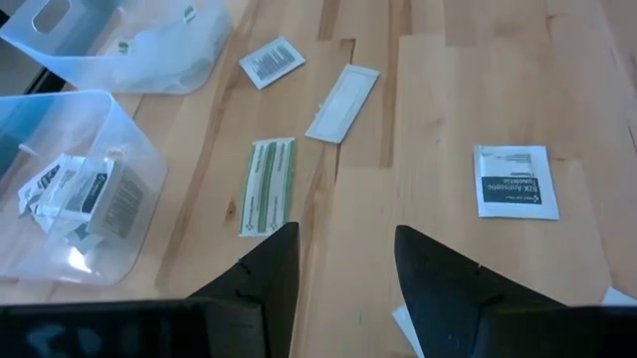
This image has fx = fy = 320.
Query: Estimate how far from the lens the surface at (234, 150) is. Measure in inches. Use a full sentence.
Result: The range from the camera to the surface at (234, 150) is 11.5 inches.
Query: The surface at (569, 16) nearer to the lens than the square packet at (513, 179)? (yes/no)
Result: no
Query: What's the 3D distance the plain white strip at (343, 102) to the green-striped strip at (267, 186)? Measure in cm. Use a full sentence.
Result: The actual distance between the plain white strip at (343, 102) and the green-striped strip at (267, 186) is close to 10.3 centimetres.
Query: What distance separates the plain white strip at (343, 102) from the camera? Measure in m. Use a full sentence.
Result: From where the picture was taken, the plain white strip at (343, 102) is about 0.293 metres away.
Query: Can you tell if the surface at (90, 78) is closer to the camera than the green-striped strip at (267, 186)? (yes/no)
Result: no
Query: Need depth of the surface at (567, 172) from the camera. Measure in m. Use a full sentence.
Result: The surface at (567, 172) has a depth from the camera of 0.223 metres.
